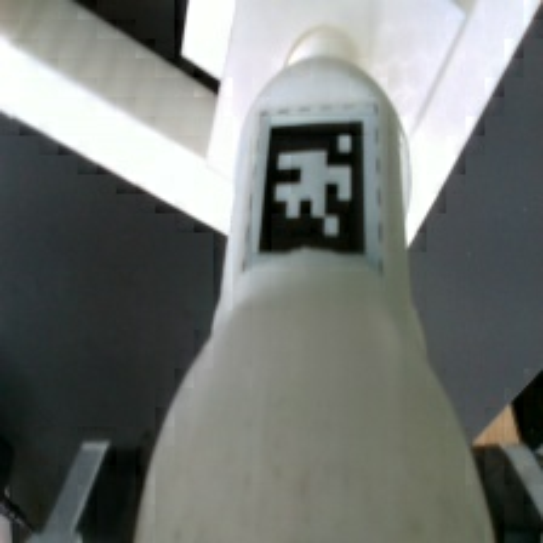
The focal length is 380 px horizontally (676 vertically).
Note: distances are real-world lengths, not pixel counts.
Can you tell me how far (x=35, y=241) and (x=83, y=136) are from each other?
0.10 meters

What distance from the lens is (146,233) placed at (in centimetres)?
22.0

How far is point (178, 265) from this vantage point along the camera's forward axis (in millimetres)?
230

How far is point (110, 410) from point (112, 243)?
11.0 cm

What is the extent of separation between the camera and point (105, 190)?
8.17 inches

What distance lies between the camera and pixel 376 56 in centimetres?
13.6

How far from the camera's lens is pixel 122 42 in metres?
0.17

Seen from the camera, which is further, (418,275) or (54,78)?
(418,275)

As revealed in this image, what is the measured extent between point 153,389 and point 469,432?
240 millimetres

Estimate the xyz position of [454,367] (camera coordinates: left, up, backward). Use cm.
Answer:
(-12.2, -3.8, -26.2)

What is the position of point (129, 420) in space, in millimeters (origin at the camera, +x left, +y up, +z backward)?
(116, -69, -306)

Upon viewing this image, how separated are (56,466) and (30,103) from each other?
25.4 centimetres

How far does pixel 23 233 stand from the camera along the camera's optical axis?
0.22 m

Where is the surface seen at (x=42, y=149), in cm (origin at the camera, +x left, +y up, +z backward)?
(12.0, 3.4, -19.8)

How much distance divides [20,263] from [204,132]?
145 millimetres

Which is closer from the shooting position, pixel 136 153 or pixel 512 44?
pixel 512 44

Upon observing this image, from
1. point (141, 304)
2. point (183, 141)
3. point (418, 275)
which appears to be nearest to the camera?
point (183, 141)

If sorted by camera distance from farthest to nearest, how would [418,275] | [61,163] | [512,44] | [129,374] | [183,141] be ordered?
[129,374] > [418,275] > [61,163] > [183,141] > [512,44]

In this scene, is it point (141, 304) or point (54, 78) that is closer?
point (54, 78)

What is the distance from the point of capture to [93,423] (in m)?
0.31

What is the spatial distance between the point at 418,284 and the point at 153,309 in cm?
16.5

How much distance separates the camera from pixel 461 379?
267 millimetres

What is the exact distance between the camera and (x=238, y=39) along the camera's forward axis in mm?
139
